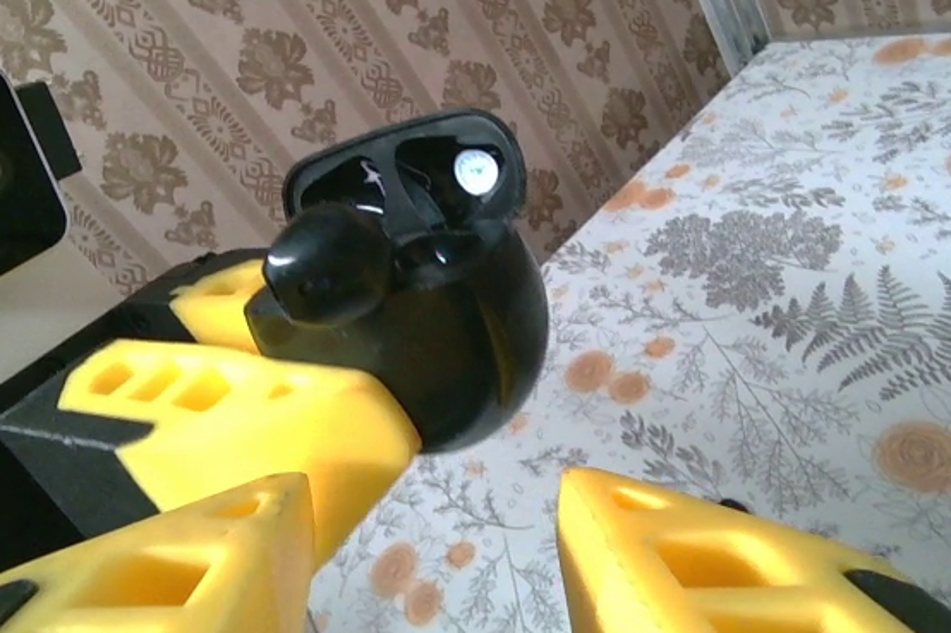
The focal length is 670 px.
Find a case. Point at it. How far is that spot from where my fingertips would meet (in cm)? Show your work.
Where the fingertips would meet: pixel (435, 501), depth ≈ 9.3 cm
Case: pixel (457, 333), depth ≈ 8.7 cm
Forward = object depth - fingertip depth = 8.7 - 9.3 = -0.6 cm
Right of the fingertips ≈ 0.3 cm
Down from the fingertips ≈ -2.4 cm
Distance = sqrt(forward^2 + right^2 + down^2) = sqrt((-0.6)^2 + 0.3^2 + (-2.4)^2) = 2.5 cm
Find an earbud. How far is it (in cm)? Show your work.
Position in the image: (328, 265)
Edges: (281, 308), (378, 226)
Apparent span = sqrt((378 - 281)^2 + (308 - 226)^2) = 127 px
Physical span ≈ 1.6 cm
Distance = focal length * physical span / apparent span = 670 * 1.6 / 127 = 8.4 cm
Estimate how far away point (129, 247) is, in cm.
56.1
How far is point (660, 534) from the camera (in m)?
0.071
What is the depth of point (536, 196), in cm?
72.6
